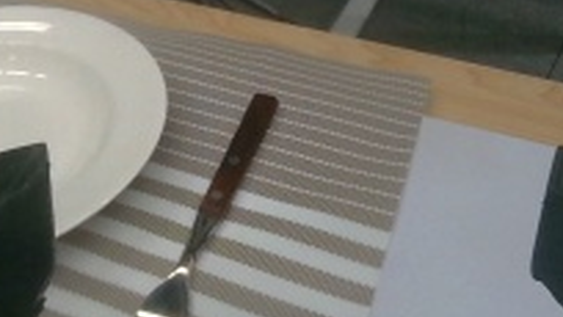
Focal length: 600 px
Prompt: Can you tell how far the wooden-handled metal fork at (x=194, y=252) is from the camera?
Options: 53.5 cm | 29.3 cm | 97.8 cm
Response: 29.3 cm

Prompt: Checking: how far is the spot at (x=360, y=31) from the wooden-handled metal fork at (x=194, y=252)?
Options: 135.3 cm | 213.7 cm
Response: 135.3 cm

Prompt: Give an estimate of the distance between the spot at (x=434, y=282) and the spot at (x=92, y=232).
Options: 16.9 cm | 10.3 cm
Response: 16.9 cm

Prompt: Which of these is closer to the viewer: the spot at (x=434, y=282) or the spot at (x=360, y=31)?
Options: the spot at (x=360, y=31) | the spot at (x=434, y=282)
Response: the spot at (x=434, y=282)

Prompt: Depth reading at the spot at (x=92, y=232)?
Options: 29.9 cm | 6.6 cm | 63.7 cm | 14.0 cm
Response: 29.9 cm

